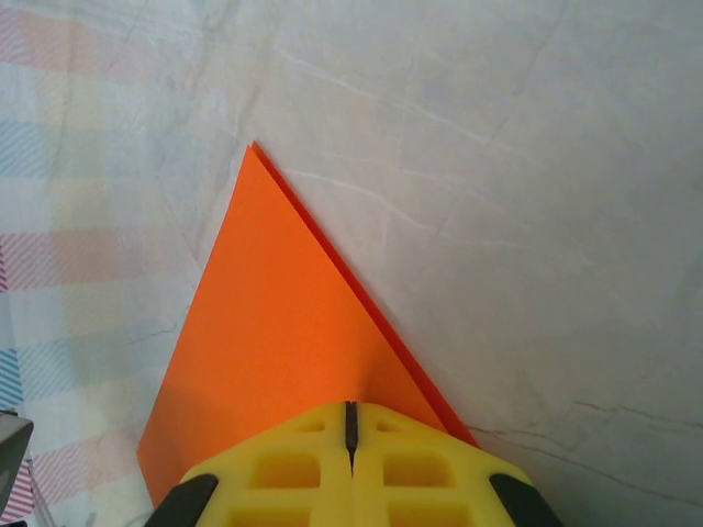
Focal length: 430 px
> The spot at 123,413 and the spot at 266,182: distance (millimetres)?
196
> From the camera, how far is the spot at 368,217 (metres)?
0.089
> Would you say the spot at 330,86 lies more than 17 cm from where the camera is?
no
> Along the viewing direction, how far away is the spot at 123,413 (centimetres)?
23.9
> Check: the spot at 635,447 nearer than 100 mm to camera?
yes
